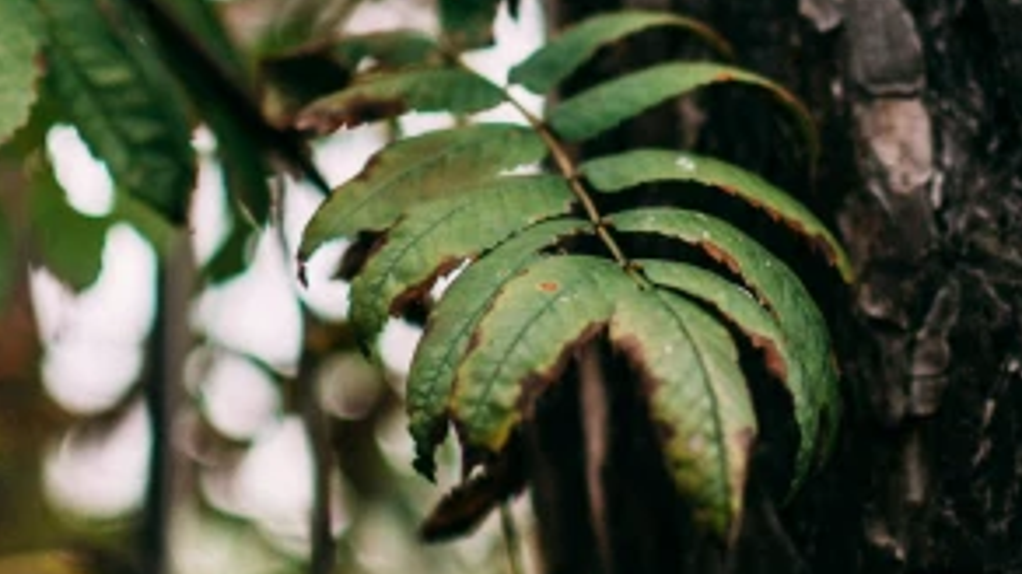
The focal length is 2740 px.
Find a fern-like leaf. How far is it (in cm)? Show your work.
Location: (575, 257)
Opposite edges: (330, 96), (827, 432)
Size in the image = √((827 - 330)² + (432 - 96)²) = 600 px
Actual size ≈ 10.4 cm
Depth = focal length × actual size / size in the image = 2740 × 10.4 / 600 = 47.5 cm
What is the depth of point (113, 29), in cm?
57.6
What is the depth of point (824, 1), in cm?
54.3
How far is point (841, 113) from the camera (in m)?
0.537
